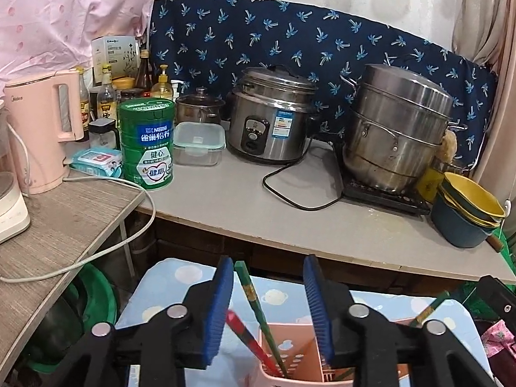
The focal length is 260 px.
How far into the scene is the grey counter at (310,224), counting from the camera?
approximately 560 mm
Locate a blue dotted cloth and estimate the distance from the camera (millimetres).
(165,292), 389 mm
I'm about to grab the rice cooker at (272,126). How wide is it?
approximately 229 mm
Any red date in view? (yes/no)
no
